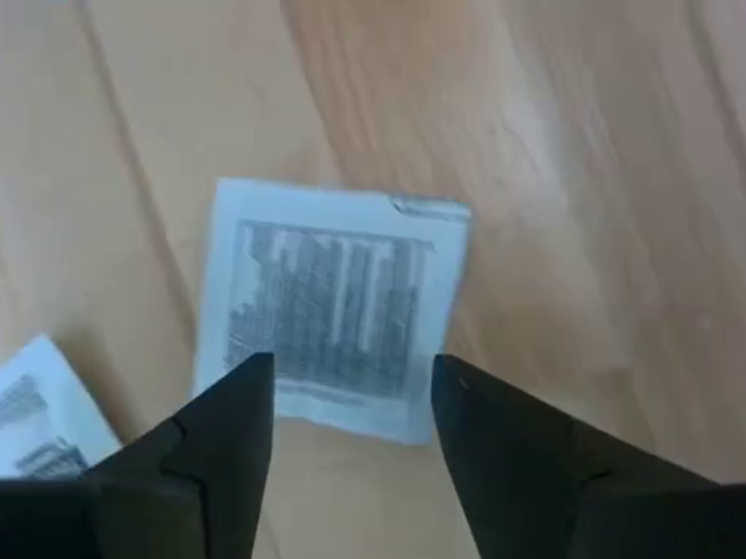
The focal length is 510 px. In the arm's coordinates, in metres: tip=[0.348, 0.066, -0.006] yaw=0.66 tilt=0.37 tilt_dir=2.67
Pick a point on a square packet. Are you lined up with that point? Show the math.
Square packet: pixel (329, 308)
Spot straight below the gripper: (363, 363)
Error right in the picture ≈ -0.008 m
Error up in the picture ≈ 0.013 m
Picture right, in the arm's axes = (cos(yaw), sin(yaw)) = (cos(0.66), sin(0.66)) = (0.790, 0.613)
Picture up, in the arm's axes = (-sin(yaw), cos(yaw)) = (-0.613, 0.790)
Move = error right · picture right + error up · picture up = -0.008 · (0.790, 0.613) + 0.013 · (-0.613, 0.790) = (-0.014, 0.005) m
Target = tip + move = (0.348, 0.066) + (-0.014, 0.005) = (0.334, 0.071) m
Length of the move = √((-0.014)² + 0.005²) = 0.015 m
Lined up (within 0.02 m)? 0.015 < 0.02, so yes
